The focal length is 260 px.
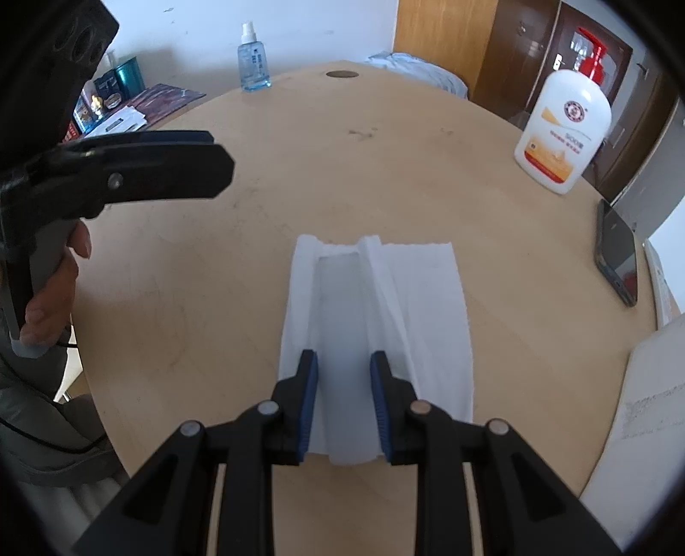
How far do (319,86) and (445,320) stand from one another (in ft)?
1.24

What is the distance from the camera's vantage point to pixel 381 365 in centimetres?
10.6

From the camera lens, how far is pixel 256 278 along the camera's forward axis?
151 mm

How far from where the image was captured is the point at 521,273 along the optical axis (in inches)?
6.25

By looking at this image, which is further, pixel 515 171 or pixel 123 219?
pixel 515 171

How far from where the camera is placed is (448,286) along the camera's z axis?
0.479ft

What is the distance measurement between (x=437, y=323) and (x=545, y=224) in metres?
0.17

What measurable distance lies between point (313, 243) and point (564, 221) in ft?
0.82

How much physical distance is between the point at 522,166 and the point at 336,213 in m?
0.23

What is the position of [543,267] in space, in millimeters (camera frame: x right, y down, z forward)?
(157, -18, 162)

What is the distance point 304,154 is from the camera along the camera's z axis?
0.21 meters

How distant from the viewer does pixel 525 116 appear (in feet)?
7.06

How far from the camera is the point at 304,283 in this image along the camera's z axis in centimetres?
14.6

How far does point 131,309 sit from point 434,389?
198 mm

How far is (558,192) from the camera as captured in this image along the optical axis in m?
0.20

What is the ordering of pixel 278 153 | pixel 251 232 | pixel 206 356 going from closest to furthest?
1. pixel 206 356
2. pixel 251 232
3. pixel 278 153

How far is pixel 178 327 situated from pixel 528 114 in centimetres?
403.9

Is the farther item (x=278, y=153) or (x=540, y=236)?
(x=278, y=153)

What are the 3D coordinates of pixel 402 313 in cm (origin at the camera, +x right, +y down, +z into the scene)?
(3.2, 1.2, 13.7)

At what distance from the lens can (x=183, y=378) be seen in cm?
12.2

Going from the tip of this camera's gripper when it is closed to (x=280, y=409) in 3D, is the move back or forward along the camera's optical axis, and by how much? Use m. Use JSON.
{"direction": "back", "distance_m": 0.053}

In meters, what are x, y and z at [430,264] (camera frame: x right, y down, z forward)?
(0.053, -0.016, 0.153)

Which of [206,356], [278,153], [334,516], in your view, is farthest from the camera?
[278,153]

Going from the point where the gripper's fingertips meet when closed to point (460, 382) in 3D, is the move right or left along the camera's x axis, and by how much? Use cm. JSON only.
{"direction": "right", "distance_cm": 6.0}

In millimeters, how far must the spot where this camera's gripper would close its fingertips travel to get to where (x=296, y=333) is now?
29

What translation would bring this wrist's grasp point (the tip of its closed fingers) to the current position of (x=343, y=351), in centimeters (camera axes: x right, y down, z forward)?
(-0.1, -0.7, -0.2)

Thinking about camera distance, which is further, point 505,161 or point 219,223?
point 505,161
